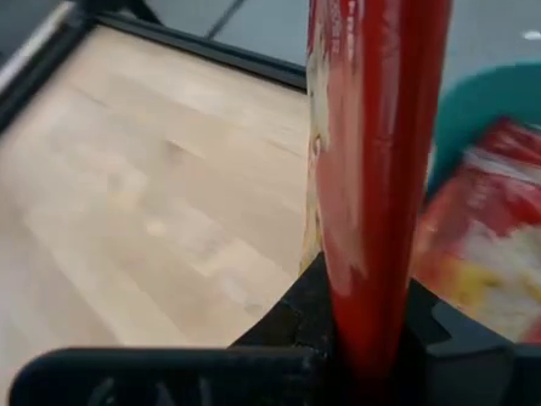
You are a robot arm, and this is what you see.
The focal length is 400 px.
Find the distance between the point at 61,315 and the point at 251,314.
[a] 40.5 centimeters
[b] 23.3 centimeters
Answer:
[b] 23.3 centimeters
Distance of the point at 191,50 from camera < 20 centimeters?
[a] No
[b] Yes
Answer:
[a] No
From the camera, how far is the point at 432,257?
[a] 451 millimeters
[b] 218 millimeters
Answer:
[b] 218 millimeters
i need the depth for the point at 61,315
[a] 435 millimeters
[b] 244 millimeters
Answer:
[a] 435 millimeters
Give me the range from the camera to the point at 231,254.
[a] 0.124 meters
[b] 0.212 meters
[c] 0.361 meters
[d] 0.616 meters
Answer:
[c] 0.361 meters
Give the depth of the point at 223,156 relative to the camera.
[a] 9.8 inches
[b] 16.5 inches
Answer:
[b] 16.5 inches
